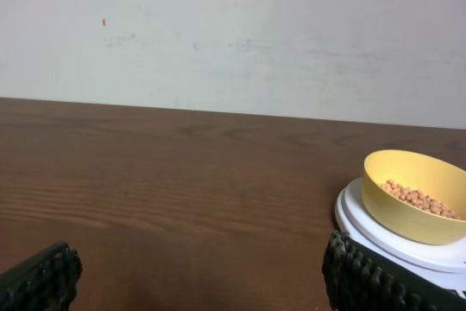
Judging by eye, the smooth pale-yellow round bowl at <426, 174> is 32.8 cm from the camera.
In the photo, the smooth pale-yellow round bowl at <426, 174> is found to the right of the gripper.
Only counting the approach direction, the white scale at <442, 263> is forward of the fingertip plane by 11.9 cm.
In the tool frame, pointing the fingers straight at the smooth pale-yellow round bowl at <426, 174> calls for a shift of 26.6 cm right and 9.1 cm down.
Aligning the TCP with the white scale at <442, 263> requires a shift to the right.
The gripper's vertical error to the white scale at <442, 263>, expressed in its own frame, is 13.1 cm down.
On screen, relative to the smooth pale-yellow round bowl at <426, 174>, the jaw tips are lower.
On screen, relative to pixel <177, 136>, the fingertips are lower.
